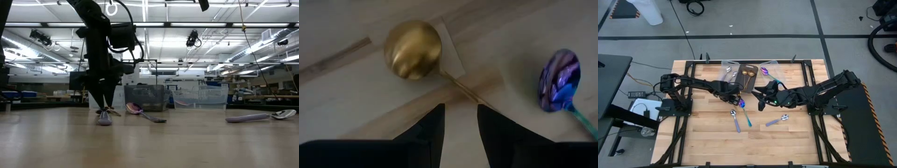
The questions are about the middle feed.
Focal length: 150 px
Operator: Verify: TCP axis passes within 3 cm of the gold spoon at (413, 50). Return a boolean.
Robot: false
